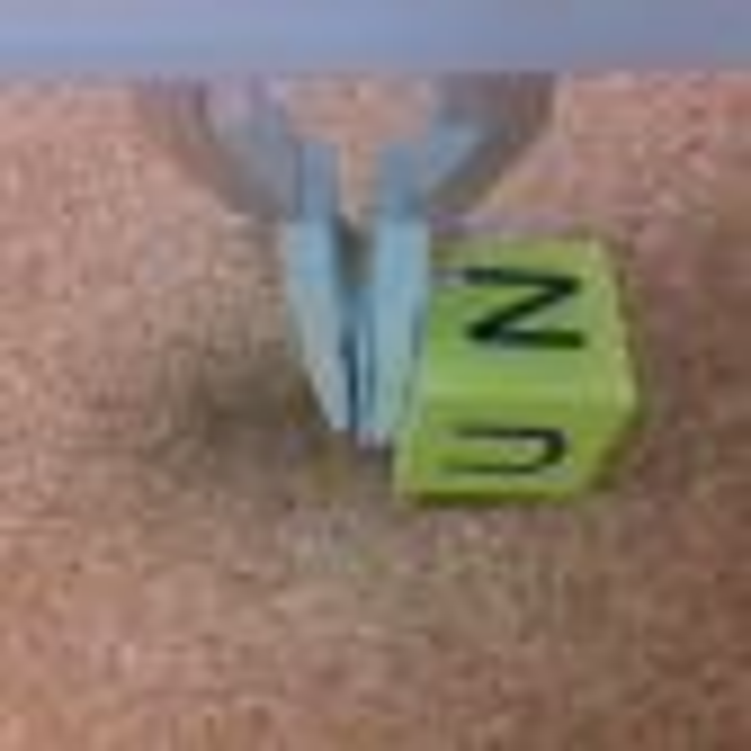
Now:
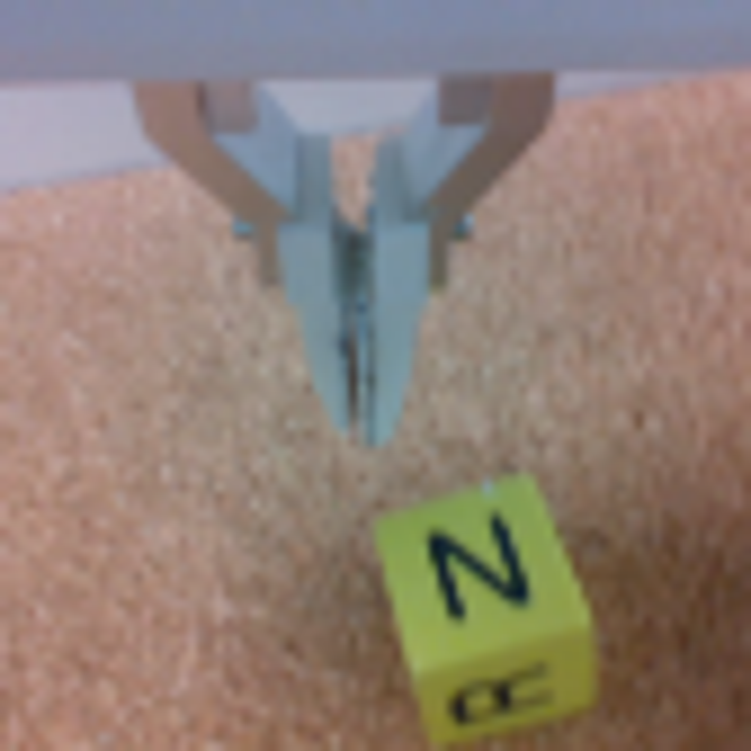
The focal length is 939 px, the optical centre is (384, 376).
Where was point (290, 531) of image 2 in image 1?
out of view
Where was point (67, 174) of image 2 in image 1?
out of view
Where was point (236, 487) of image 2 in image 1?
out of view
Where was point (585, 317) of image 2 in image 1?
out of view
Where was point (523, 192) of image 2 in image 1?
out of view
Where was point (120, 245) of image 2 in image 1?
out of view
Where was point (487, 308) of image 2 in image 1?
out of view
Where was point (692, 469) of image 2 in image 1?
out of view
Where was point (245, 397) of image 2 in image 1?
out of view
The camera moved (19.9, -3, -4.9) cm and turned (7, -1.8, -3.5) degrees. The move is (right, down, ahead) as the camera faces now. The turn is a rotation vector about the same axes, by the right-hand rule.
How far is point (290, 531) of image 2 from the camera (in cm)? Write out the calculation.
In image 1: out of view, so can't triangulate
Estimated depth: about 23.4 cm
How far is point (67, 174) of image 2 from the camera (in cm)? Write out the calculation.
In image 1: out of view, so can't triangulate
Estimated depth: about 35.7 cm
